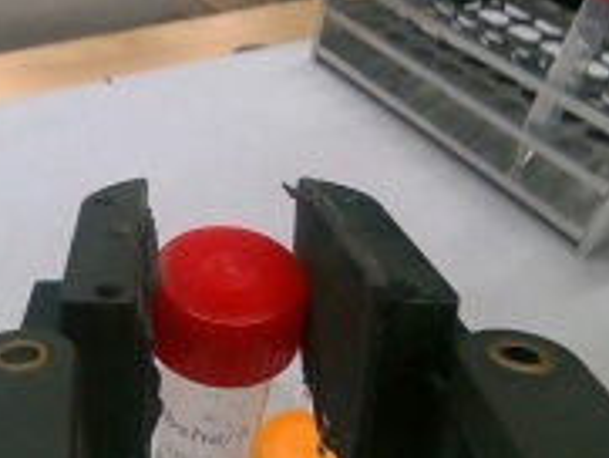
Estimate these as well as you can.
Tell me how far into the scene the red-capped tube seen at (217, 385) sits, measured from the camera. Use mm.

99 millimetres.

For this photo, is the surface at (479, 432) or the surface at (169, 260) closer to the camera?

The surface at (479, 432).

Do you think the surface at (344, 45) or the surface at (415, 422) is closer to the camera?

The surface at (415, 422).

What's the distance from my viewpoint to the surface at (79, 28)? Use mm.

2029 millimetres.

What's the camera's distance to the surface at (503, 388)? Use mm.

72 millimetres.

Depth of the surface at (365, 8) from the viewer? Use mm.

516 millimetres.

